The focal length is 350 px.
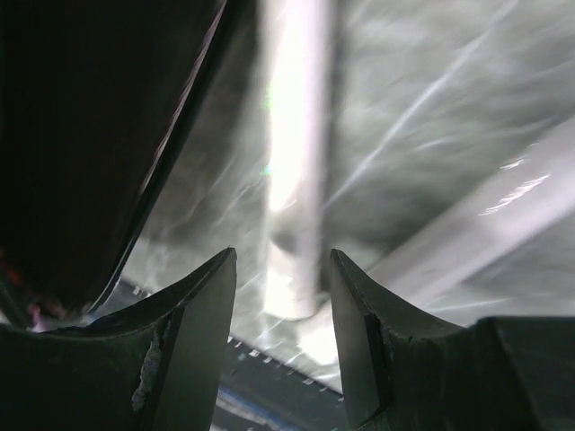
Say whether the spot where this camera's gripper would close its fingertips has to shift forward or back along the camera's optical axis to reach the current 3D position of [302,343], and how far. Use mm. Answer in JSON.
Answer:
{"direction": "forward", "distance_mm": 36}

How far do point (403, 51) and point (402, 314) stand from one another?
10.3 centimetres

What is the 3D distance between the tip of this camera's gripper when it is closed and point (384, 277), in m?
0.05

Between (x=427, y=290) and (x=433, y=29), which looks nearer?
(x=433, y=29)

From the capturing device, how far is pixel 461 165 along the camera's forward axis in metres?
0.14

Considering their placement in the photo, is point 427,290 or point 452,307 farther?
point 452,307

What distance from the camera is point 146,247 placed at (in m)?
0.24

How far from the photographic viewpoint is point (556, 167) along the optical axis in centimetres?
11.4

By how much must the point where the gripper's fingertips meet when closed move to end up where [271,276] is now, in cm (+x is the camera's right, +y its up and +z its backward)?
(-0.7, -1.5, -4.1)

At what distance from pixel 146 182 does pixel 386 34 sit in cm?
11.8

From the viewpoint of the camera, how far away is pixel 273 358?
0.794 feet

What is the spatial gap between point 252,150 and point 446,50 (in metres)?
0.10

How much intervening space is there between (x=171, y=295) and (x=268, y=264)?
0.330 ft

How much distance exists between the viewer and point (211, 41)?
0.513 ft

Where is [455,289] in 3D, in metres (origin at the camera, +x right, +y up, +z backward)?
(0.078, -0.036, -0.169)

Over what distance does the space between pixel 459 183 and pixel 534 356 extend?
12.8 centimetres

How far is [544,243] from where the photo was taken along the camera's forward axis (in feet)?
0.48

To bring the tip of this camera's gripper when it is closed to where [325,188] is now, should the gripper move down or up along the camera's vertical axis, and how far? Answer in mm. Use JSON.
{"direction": "up", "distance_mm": 31}

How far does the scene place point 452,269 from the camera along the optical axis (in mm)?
141

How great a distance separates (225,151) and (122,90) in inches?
2.17

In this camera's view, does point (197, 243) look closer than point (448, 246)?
No

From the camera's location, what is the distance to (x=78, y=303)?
16.6 centimetres

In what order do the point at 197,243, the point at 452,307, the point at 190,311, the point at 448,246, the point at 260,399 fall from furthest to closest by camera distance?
1. the point at 260,399
2. the point at 197,243
3. the point at 452,307
4. the point at 448,246
5. the point at 190,311

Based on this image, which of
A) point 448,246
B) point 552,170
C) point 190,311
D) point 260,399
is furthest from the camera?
point 260,399

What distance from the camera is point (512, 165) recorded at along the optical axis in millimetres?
128

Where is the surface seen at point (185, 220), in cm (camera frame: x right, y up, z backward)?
(-6.7, -0.4, -21.6)

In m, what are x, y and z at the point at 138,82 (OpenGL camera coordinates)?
(-0.065, 0.055, -0.146)
